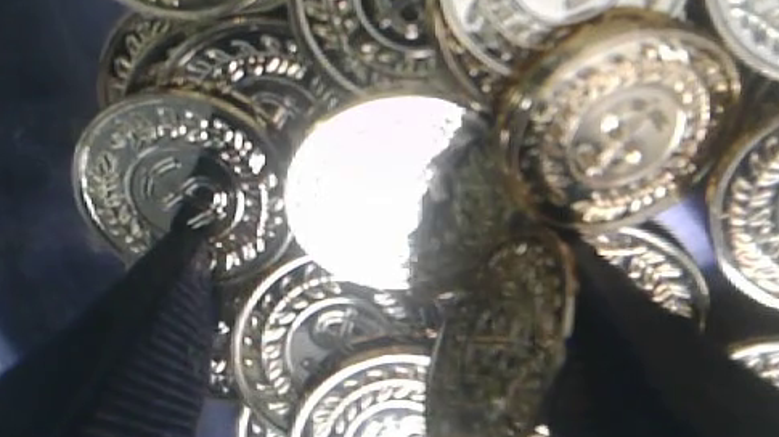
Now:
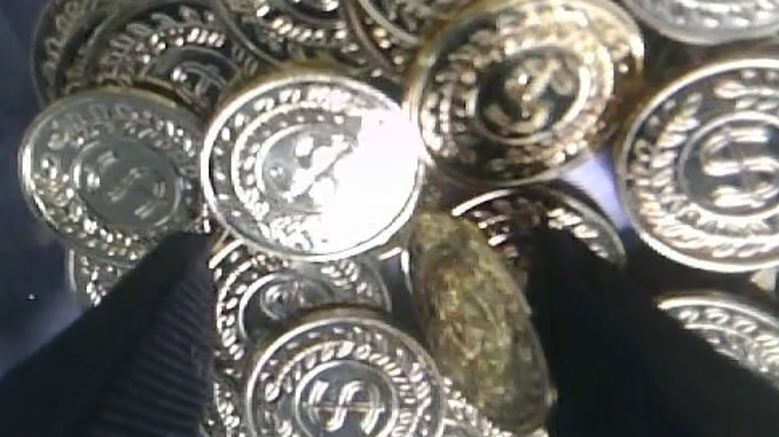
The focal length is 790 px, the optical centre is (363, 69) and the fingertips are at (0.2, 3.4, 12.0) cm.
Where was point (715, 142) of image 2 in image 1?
out of view
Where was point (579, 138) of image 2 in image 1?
[668, 181]
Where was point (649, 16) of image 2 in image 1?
[750, 56]
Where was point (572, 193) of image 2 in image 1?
[656, 233]
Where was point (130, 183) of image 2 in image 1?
[187, 192]
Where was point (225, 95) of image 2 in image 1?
[302, 122]
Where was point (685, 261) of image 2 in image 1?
[777, 304]
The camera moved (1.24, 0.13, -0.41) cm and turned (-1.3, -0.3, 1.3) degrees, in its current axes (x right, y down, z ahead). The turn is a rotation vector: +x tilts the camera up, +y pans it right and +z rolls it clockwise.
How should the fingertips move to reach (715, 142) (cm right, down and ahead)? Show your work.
In image 1: out of view, so can't triangulate
Depth by eye ≈ 11.1 cm
Right of the camera = (x − centre x) × depth ÷ focal length = (715 − 363) × 11.1 ÷ 790 = 4.9 cm
Down from the camera = (y − centre y) × depth ÷ focal length = (142 − 69) × 11.1 ÷ 790 = 1.0 cm
From the fingertips = (right, down, depth) − fingertips = (4.9, 1.0, 11.1) − (0.2, 3.4, 12.0) = (4.7, -2.4, -0.9) cm
If I closed now, would that point be between the fingertips? no
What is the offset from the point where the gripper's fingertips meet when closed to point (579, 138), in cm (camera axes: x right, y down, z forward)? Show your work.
In image 1: (668, 181)
Lens distortion: small
Without the rotation = (668, 181) rotated by (1.3, 0.3, -1.3) degrees = (674, 156)
Shift in x = 674 − 579 = 95 px
Pixels from centre = 674 − 363 = 311 px
Depth = (focal length × move right − pixels from centre × move ahead) ÷ shift = (790 × 1.24 − 311 × (-0.41)) ÷ 95 = (979.6 − (-127.51)) ÷ 95 = 1107.11 ÷ 95 = 11.7 cm
Right of the camera = (x − centre x) × depth ÷ focal length = (579 − 363) × 11.7 ÷ 790 = 3.2 cm
Down from the camera = (y − centre y) × depth ÷ focal length = (138 − 69) × 11.7 ÷ 790 = 1.0 cm
From the fingertips = (right, down, depth) − fingertips = (3.2, 1.0, 11.7) − (0.2, 3.4, 12.0) = (3.0, -2.4, -0.3) cm
If I closed now, would that point be between the fingertips? no
